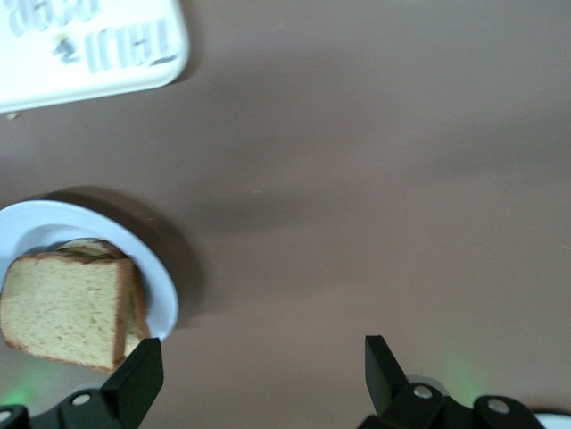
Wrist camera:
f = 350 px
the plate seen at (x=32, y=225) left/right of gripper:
left
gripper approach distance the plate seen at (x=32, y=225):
19cm
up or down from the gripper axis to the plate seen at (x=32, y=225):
up
